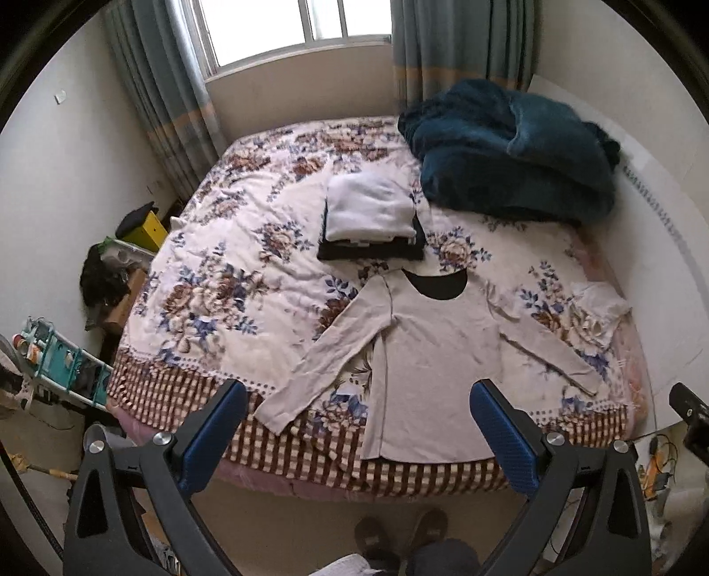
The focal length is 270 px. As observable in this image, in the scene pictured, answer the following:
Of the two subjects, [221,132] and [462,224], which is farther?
[221,132]

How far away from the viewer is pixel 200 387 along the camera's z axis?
59.3 centimetres

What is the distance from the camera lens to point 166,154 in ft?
4.577

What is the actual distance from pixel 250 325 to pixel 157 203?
189.3 centimetres

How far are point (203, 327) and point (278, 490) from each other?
495 millimetres

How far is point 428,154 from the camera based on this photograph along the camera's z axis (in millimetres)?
820

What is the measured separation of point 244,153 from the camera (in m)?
1.264

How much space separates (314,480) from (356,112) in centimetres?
191.3

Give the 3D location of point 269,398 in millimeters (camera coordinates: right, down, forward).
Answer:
(-217, 232, 569)

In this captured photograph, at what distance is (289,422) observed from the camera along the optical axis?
539 millimetres

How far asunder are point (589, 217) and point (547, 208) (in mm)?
204

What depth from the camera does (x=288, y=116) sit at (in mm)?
1477

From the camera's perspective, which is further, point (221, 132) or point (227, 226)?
point (221, 132)

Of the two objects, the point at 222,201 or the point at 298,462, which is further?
the point at 222,201

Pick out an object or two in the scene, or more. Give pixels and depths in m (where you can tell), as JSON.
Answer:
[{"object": "floral bed cover", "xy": [231, 248], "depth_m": 0.845}, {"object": "small crumpled white garment", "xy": [596, 315]}, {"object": "dark teal blanket", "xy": [514, 146], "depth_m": 0.649}, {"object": "beige long-sleeved shirt", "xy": [437, 346], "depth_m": 0.606}, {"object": "rack", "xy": [67, 368]}]

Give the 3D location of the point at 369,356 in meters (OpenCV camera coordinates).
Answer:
(0.015, 0.134, 0.611)

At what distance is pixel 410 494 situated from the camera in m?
0.450

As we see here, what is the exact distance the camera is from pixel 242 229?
35.05 inches
